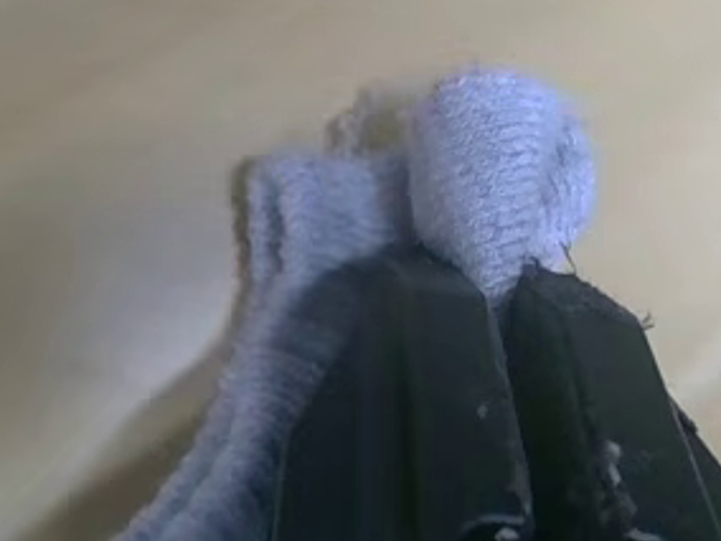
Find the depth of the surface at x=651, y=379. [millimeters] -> It's roughly 75 millimeters from the lens.
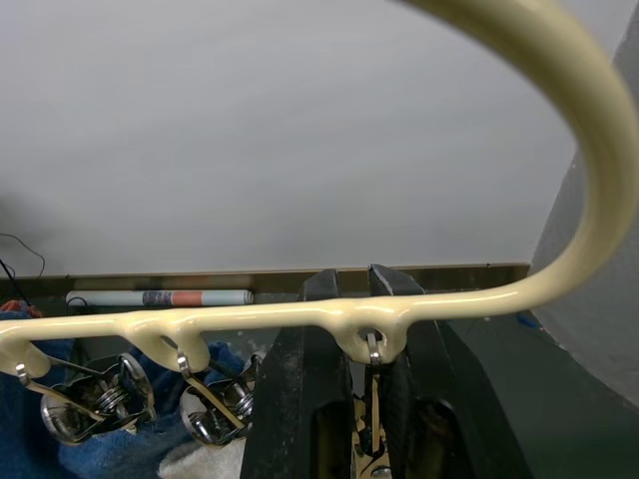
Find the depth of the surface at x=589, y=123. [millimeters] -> It's roughly 58 millimeters from the lens.
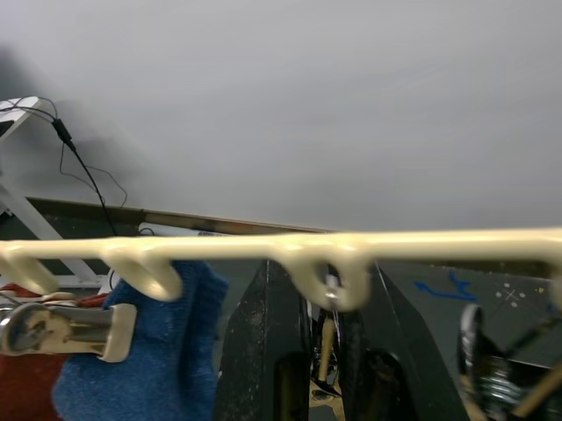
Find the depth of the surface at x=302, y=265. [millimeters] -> It's roughly 70 millimeters from the lens.
